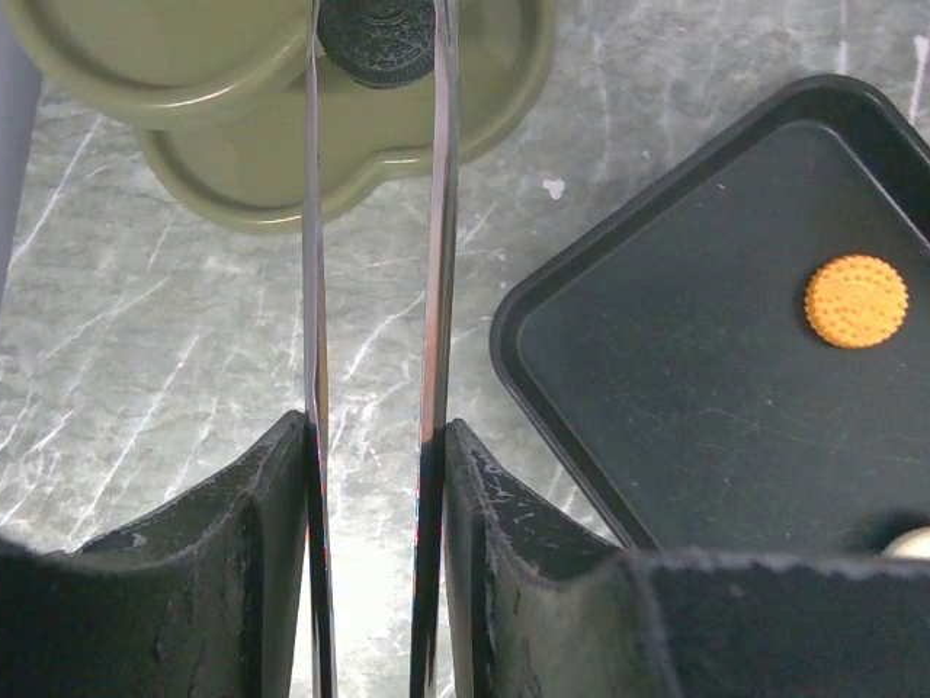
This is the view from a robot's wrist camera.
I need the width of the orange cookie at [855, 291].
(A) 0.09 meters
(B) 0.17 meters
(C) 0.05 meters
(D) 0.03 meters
C

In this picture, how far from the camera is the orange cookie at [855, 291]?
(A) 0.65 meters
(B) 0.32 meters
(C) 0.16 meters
B

